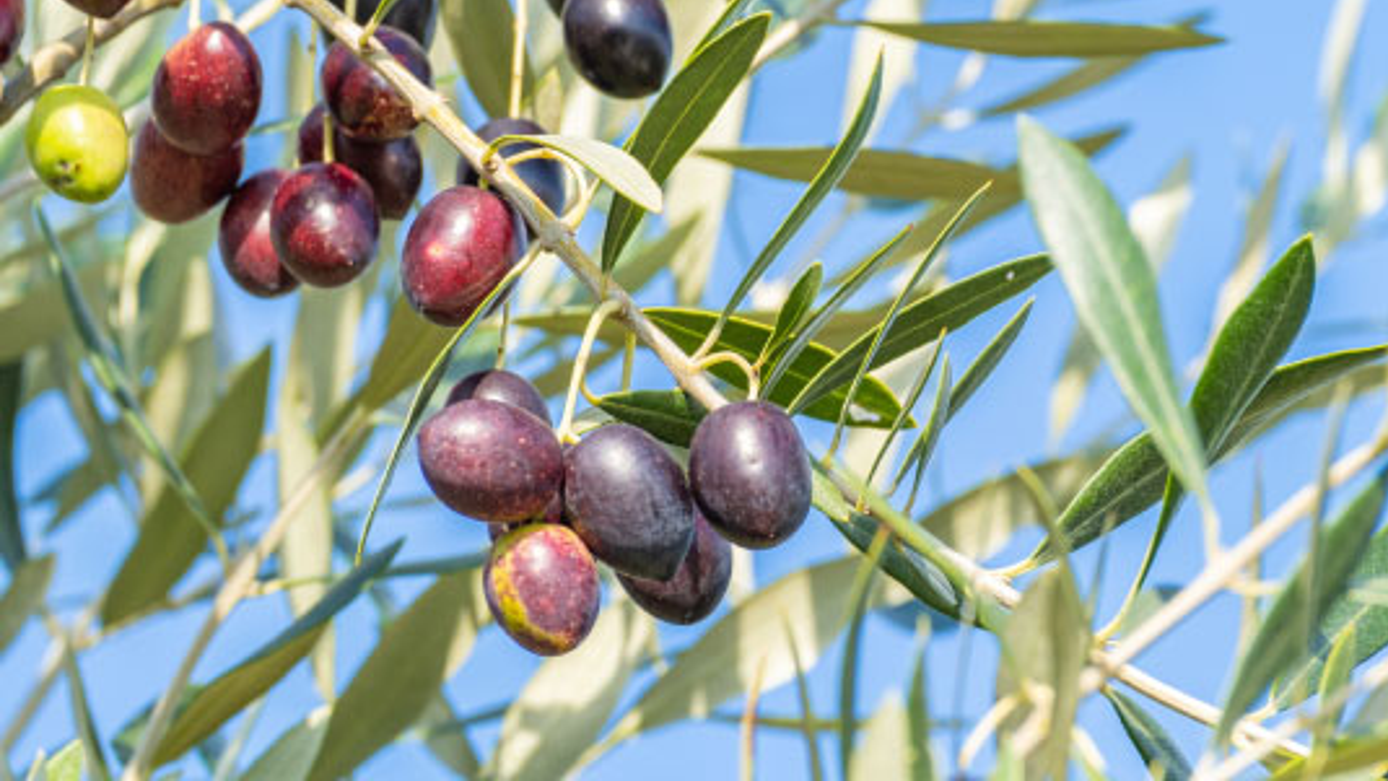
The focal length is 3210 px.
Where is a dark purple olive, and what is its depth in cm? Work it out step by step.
Pixel: (629, 502)
Edge pixels: (590, 432), (670, 577)
Span in the image = √((670 − 590)² + (577 − 432)²) = 166 px
True span ≈ 2.3 cm
Depth = focal length × true span / span in the image = 3210 × 2.3 / 166 = 44.5 cm
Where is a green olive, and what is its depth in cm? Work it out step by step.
Pixel: (79, 144)
Edge pixels: (60, 86), (97, 201)
Span in the image = √((97 − 60)² + (201 − 86)²) = 121 px
True span ≈ 1.9 cm
Depth = focal length × true span / span in the image = 3210 × 1.9 / 121 = 50.4 cm
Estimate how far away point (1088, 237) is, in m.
0.383
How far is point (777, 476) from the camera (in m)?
0.428
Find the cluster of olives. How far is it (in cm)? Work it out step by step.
Pixel: (610, 507)
Edge pixels: (434, 491), (808, 512)
Span in the image = √((808 − 434)² + (512 − 491)²) = 375 px
True span ≈ 5.2 cm
Depth = focal length × true span / span in the image = 3210 × 5.2 / 375 = 44.5 cm
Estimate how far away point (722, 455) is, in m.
0.431
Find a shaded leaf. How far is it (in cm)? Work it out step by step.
Pixel: (1111, 291)
Edge pixels: (1028, 120), (1202, 494)
Span in the image = √((1202 − 1028)² + (494 − 120)²) = 412 px
True span ≈ 4.9 cm
Depth = focal length × true span / span in the image = 3210 × 4.9 / 412 = 38.2 cm
